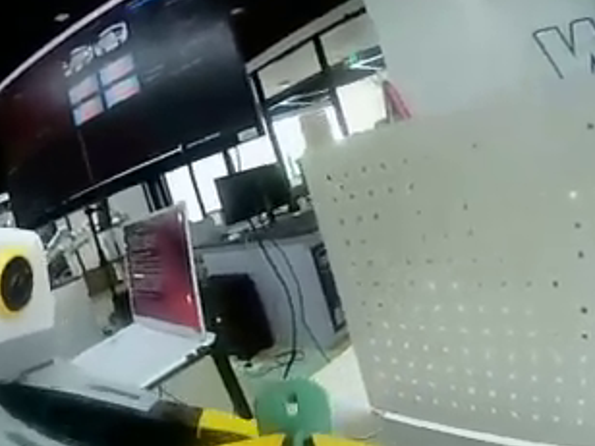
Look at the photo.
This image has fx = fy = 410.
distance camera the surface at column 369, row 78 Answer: about 388 centimetres
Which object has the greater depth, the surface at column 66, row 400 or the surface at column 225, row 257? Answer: the surface at column 225, row 257
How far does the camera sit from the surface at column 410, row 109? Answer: about 278 centimetres
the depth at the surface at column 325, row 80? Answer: about 426 centimetres
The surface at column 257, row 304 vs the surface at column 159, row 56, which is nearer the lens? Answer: the surface at column 159, row 56
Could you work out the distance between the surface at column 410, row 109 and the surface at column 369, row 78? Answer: about 127 centimetres
